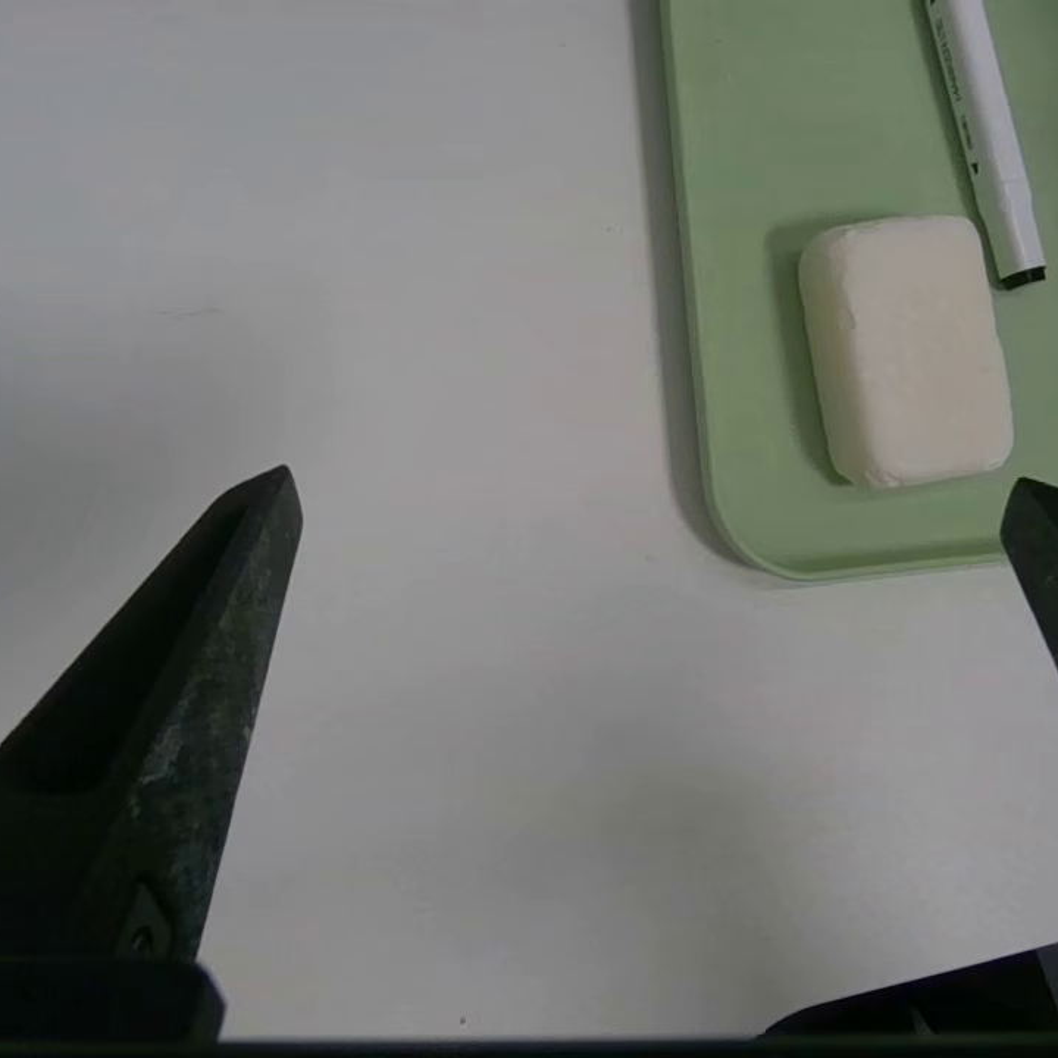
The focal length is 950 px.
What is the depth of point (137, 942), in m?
0.076
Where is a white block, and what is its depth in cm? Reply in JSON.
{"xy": [907, 351], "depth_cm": 30.0}
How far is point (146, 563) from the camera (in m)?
0.262
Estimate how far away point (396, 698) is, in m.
0.280
